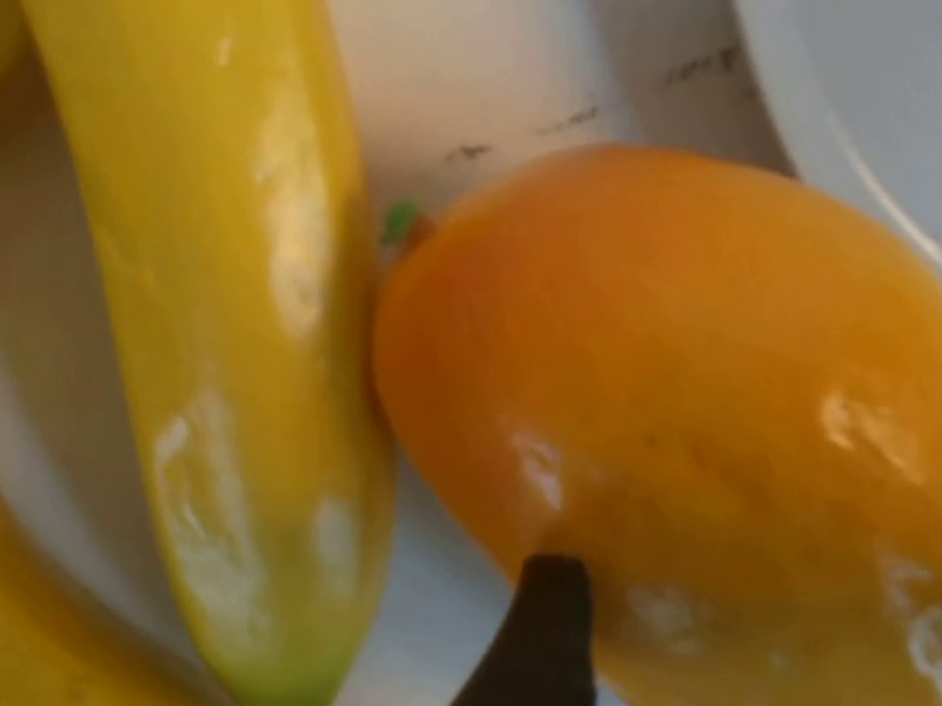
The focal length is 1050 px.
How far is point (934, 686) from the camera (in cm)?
10.6
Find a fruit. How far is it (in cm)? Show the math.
Location: (205, 117)
Edge pixels: (122, 366), (369, 303)
Span in pixels = sqrt((369 - 122)**2 + (366 - 303)**2) = 255 px
Actual span ~ 3.1 cm
Distance from the camera = focal length * actual span / span in pixels = 1050 * 3.1 / 255 = 12.8 cm
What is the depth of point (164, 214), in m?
0.120
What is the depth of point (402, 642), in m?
0.181
